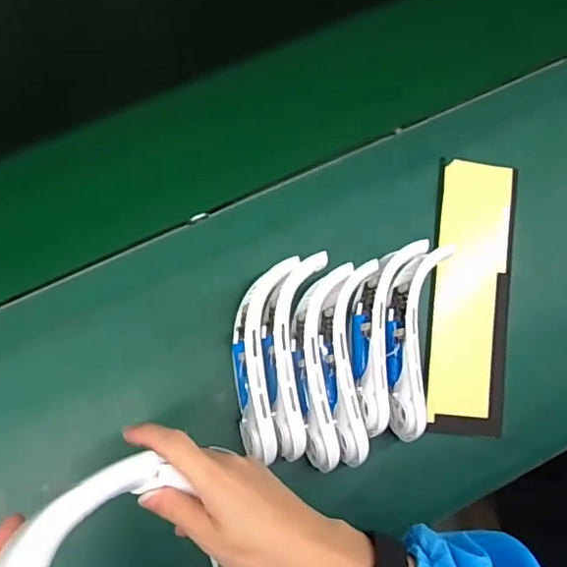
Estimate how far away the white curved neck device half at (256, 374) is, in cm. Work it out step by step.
Edge pixels: (290, 257), (268, 466)
True size ≈ 20.2 cm
Size in pixels = √((290 - 268)² + (466 - 257)²) = 210 px
Focal length ≈ 550 px
Distance = focal length · true size / size in pixels = 550 · 20.2 / 210 = 52.9 cm
